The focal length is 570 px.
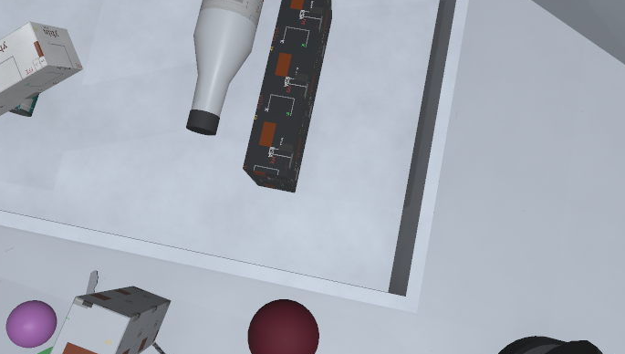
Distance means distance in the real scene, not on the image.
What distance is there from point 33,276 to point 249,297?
0.212 m

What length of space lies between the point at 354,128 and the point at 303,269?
15.6 centimetres

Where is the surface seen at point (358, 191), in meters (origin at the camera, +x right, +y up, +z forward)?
(0.047, -0.015, 0.592)

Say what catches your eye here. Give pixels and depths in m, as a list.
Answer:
- ball [283, 336]: 0.503 m

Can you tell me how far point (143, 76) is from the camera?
0.590 metres

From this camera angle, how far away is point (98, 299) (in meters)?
0.407

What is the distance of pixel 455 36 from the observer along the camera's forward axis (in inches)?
21.64

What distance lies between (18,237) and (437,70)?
0.447 meters

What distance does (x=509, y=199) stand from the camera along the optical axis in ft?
1.996

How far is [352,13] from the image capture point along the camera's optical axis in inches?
24.45

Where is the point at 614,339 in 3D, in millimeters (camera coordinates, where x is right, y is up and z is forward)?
(310, -167, 596)

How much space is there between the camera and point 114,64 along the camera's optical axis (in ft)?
1.934

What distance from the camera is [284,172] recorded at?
494 mm

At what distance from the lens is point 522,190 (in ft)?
2.005
